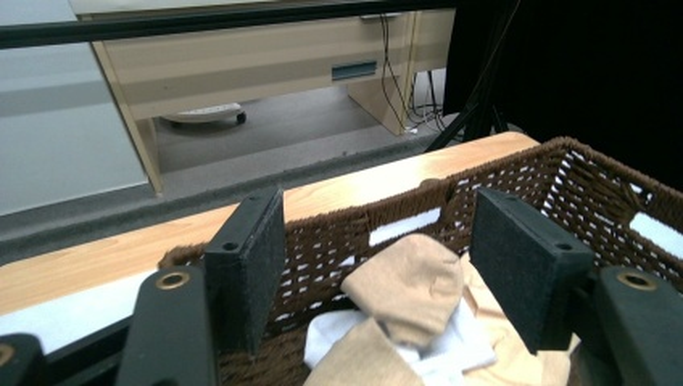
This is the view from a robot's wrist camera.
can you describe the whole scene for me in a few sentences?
a black two-fingered gripper is held open over a dark brown woven basket with some tan and white fabric items inside. the basket sits on a surface with a light wood edge. behind it there's a beige desk on a grey floor, with some loose cables and a dark area on the right.
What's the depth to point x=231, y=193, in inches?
57.5 in.
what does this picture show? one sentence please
a robot gripper reaching over a brown woven basket that holds tan and white fabric items, with an office-like room behind it.
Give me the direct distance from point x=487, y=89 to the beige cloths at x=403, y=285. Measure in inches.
53.2 in.
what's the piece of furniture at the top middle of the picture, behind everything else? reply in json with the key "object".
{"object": "beige desk"}
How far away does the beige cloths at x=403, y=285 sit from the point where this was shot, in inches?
11.8 in.
